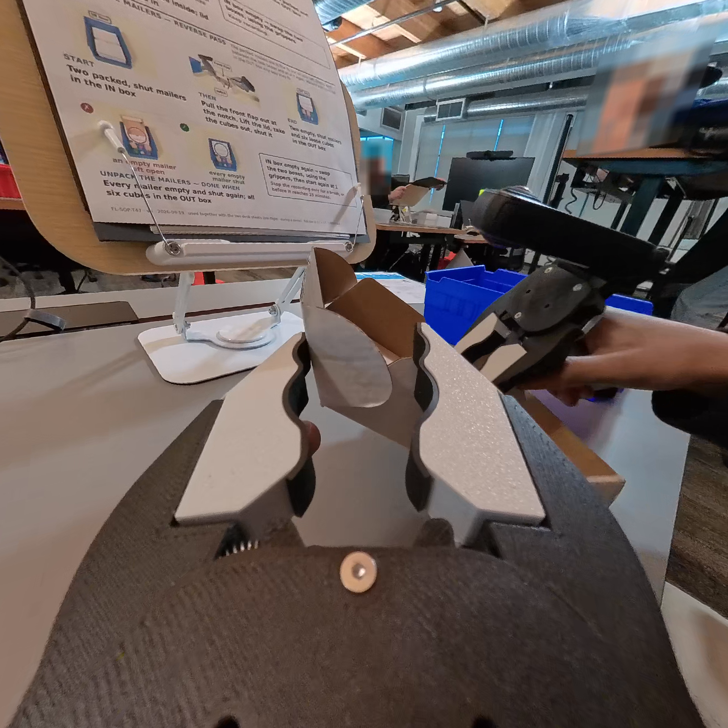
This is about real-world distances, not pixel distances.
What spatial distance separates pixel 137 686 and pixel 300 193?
1.231 feet

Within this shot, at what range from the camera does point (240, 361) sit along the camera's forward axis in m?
0.373

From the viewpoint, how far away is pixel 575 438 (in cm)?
23.5

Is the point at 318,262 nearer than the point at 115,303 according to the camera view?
Yes

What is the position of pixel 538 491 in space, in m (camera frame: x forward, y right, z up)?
(0.067, 0.038, -0.028)

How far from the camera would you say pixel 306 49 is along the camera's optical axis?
35.0 cm

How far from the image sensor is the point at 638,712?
0.038 meters

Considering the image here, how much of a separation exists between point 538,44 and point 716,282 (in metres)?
4.244

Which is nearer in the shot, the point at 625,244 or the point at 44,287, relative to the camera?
the point at 625,244

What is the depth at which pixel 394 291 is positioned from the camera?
0.760 meters

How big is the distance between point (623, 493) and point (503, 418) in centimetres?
26.4

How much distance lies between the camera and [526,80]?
4.528 m

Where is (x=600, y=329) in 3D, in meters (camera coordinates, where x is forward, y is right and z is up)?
(0.224, 0.173, 0.025)

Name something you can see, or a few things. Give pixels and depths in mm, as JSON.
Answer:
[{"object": "blue bin", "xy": [465, 291], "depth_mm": 451}, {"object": "instruction sheet", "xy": [197, 118], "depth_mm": 268}]

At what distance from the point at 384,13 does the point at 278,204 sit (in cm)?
612.6

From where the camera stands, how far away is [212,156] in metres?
0.275

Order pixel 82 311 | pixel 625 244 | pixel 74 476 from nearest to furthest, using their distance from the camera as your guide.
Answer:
pixel 625 244
pixel 74 476
pixel 82 311

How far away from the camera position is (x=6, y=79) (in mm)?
199
